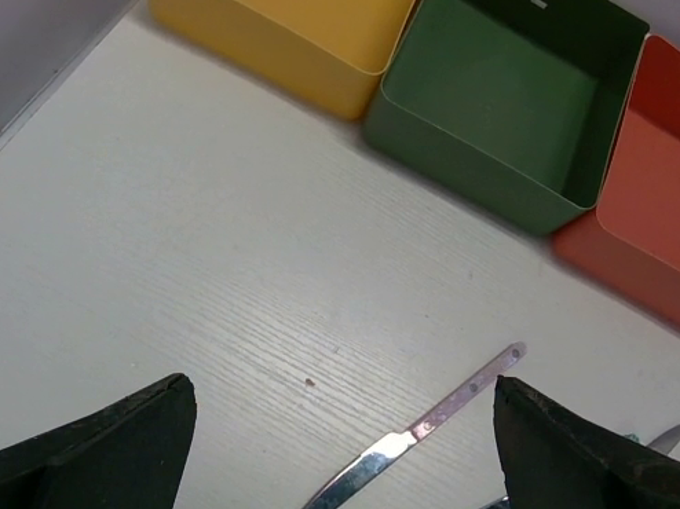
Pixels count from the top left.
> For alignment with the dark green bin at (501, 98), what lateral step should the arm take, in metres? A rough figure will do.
I'd say 0.13 m right.
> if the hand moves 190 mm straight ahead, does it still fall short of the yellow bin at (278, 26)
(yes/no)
Yes.
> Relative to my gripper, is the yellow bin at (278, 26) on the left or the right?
The answer is left.
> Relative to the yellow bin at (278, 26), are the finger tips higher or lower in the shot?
The finger tips are lower in the shot.
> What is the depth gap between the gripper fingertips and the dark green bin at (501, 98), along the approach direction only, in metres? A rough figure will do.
Approx. 0.38 m.
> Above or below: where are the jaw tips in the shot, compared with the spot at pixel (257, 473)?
The jaw tips appear above the spot at pixel (257, 473) in the shot.
